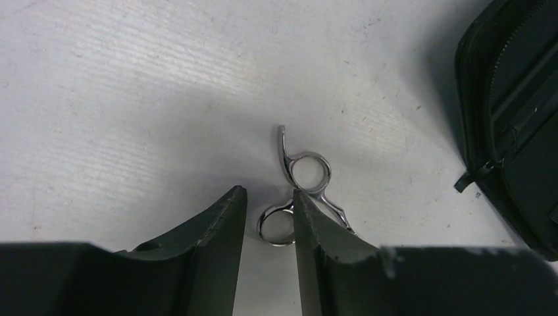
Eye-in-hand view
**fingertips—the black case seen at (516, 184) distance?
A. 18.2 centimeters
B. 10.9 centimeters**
A. 18.2 centimeters

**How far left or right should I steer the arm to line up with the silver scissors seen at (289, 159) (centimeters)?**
1.2 centimeters right

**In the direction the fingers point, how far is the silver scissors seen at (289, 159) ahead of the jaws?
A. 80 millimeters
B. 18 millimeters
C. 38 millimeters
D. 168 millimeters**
B. 18 millimeters

